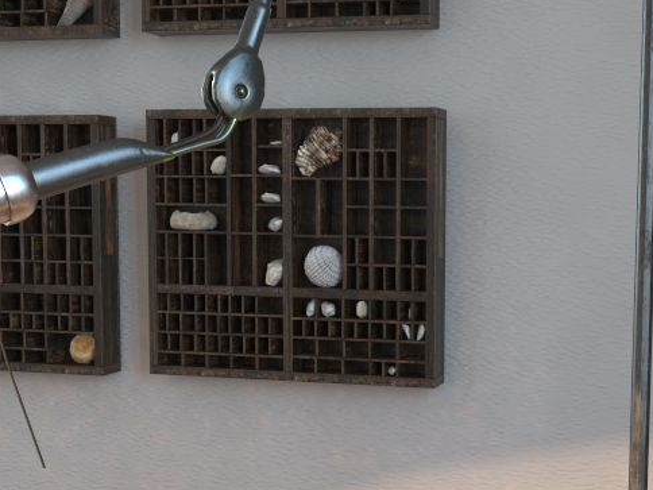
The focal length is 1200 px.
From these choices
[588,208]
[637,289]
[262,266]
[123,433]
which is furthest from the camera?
[123,433]

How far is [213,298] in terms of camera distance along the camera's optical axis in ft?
6.25

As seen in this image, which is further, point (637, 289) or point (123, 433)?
point (123, 433)

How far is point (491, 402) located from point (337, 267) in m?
0.31

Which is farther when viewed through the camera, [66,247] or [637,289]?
[66,247]

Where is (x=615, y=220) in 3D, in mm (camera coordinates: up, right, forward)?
(36, 424, 1729)

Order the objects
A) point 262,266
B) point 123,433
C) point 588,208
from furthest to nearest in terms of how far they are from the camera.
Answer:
point 123,433
point 262,266
point 588,208

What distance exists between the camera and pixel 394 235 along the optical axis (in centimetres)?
180

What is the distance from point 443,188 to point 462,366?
272 millimetres

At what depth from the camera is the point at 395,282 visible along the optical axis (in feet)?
5.83

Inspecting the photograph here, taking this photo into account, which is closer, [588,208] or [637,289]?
[637,289]

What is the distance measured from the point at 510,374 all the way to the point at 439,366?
11cm

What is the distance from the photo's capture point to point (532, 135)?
177cm

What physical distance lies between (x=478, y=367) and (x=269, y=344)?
32 cm

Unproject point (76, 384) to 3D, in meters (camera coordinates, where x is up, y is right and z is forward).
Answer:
(-0.23, -0.41, 2.04)

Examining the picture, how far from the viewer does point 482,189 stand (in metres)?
1.80

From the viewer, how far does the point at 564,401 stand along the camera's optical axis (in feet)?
5.75

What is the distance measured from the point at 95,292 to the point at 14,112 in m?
0.36

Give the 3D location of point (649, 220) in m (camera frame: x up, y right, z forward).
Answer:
(0.02, 0.26, 0.95)

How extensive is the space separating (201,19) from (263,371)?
1.81 feet

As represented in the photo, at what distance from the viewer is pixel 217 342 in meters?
1.92

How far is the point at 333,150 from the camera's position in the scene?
1810 mm

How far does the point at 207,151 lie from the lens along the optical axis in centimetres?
188
